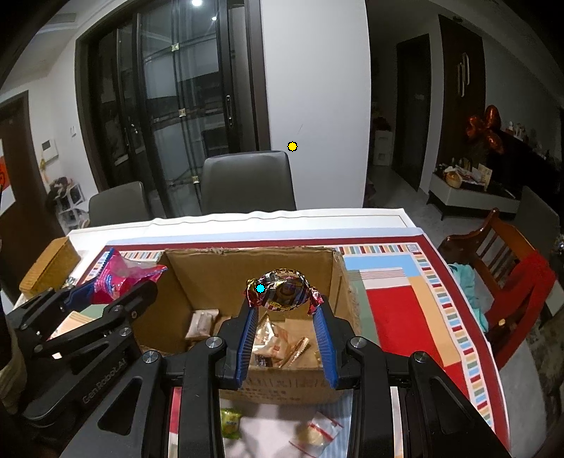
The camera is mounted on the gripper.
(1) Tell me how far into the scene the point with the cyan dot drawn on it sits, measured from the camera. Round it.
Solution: 11 cm.
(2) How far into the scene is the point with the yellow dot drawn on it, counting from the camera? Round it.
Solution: 119 cm.
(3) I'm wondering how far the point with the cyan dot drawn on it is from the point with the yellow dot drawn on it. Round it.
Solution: 123 cm.
